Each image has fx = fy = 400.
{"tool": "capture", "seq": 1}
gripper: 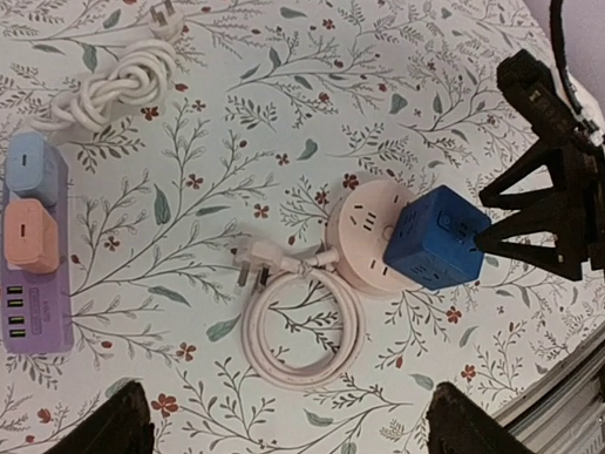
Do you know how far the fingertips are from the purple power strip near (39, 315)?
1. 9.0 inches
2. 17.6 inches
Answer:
1
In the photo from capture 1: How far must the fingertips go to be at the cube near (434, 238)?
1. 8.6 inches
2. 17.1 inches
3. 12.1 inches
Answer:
1
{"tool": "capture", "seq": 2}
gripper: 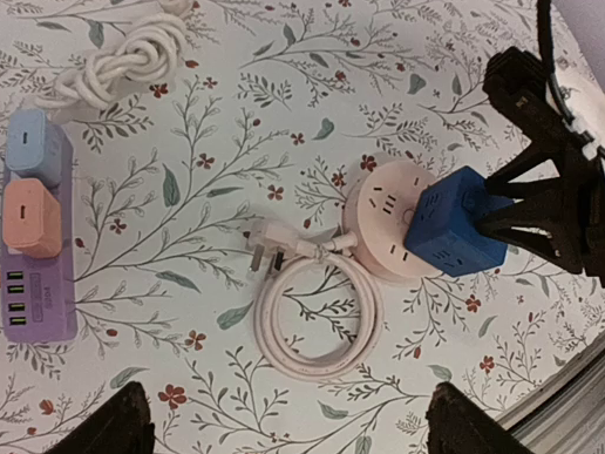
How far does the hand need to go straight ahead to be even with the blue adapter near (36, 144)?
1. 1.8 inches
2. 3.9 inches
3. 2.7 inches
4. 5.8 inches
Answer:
4
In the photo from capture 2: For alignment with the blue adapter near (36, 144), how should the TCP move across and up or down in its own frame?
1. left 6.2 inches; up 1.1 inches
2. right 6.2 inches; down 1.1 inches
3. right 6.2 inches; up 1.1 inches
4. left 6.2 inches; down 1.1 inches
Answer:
1
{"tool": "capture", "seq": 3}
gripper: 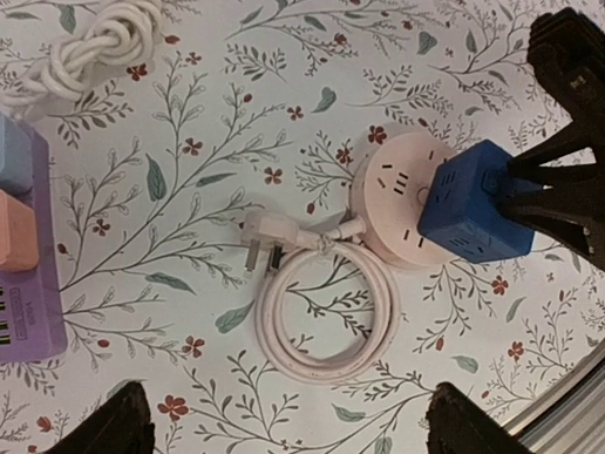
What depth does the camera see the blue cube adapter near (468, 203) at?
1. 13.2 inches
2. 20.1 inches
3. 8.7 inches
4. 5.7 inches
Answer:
3
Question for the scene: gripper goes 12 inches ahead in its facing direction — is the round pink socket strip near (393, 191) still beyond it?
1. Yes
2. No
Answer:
2
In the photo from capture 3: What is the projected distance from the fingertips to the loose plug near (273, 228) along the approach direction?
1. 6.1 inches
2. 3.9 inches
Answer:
1
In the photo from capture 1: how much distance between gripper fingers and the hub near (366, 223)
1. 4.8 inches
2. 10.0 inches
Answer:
2
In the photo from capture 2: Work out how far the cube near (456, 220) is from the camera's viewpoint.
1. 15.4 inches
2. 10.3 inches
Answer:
2
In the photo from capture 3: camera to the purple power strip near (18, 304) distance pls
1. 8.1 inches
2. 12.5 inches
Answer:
1
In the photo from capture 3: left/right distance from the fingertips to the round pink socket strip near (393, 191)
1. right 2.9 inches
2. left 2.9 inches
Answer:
1
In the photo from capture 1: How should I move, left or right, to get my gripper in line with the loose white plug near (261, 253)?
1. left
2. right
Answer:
1
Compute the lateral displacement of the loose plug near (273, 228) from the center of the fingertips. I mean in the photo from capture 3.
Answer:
left 0.4 inches
